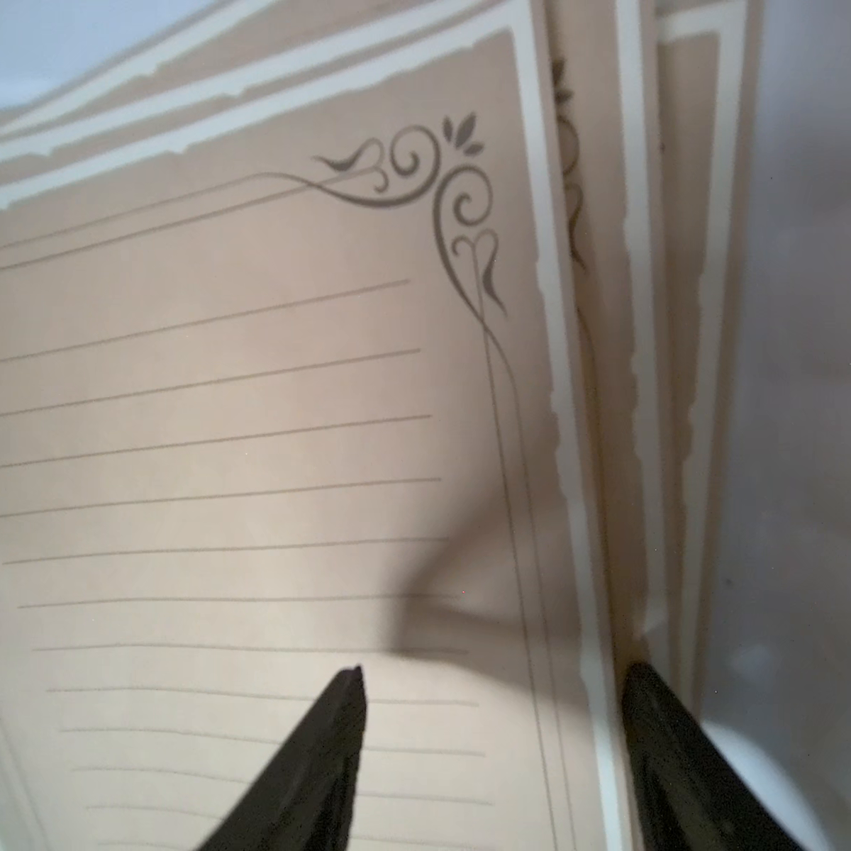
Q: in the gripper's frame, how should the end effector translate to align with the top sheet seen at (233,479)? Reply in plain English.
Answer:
Translate 5.4 cm left and 3.2 cm up.
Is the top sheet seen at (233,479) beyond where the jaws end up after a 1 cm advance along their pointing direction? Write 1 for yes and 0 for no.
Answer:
1
